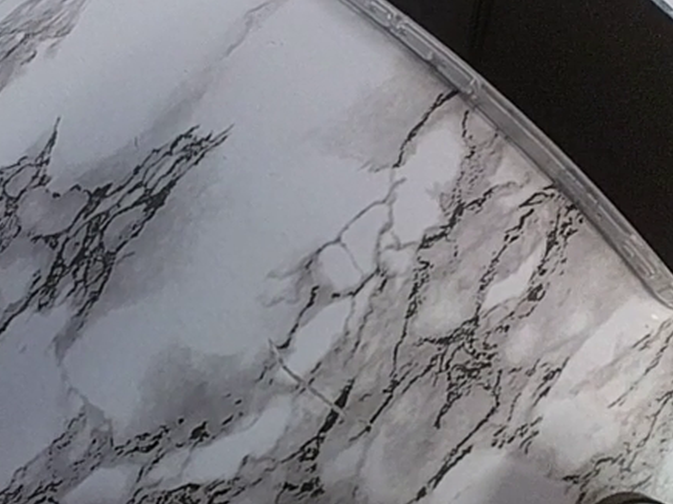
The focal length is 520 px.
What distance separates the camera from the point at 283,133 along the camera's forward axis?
13.6 cm

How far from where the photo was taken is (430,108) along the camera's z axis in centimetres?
13.5

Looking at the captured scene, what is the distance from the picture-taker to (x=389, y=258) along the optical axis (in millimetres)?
123

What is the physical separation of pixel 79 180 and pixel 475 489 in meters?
0.133

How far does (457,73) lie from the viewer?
0.128 meters

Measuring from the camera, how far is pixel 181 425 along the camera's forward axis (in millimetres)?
115

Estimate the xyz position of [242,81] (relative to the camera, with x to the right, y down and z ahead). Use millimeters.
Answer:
(-26, -49, 142)

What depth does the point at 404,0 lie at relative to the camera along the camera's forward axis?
0.134 meters

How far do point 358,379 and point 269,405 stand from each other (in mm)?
21

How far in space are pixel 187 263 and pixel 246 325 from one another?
0.022 m

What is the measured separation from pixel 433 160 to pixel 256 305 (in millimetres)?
57

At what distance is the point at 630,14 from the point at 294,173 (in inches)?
4.35

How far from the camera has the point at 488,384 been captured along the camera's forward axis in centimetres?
11.3

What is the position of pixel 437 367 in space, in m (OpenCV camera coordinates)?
(0.023, 0.026, 0.115)

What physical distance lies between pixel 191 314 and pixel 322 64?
0.078m

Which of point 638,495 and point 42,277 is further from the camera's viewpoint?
point 42,277

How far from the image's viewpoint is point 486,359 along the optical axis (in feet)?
0.375

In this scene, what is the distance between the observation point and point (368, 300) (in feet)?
0.395

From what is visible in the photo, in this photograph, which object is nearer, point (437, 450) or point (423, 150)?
point (437, 450)

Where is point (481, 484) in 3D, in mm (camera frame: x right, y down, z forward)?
(33, 51, 106)
